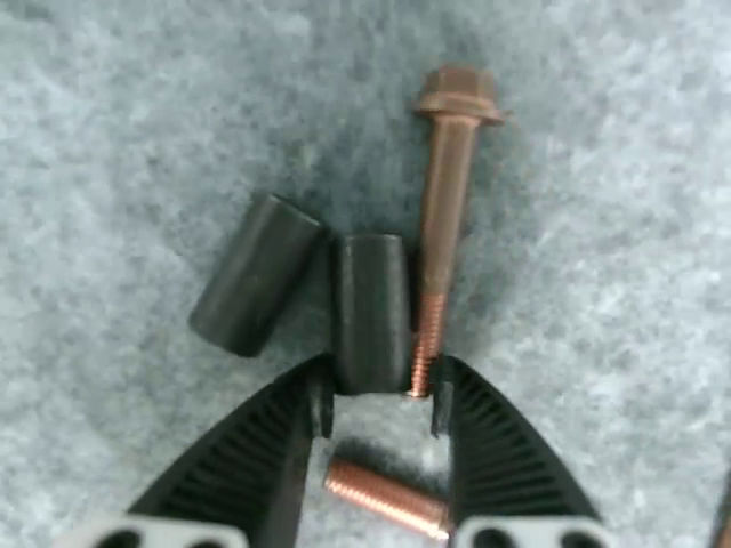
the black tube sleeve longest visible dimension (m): 0.033
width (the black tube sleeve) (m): 0.015
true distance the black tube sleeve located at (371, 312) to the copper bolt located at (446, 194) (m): 0.031
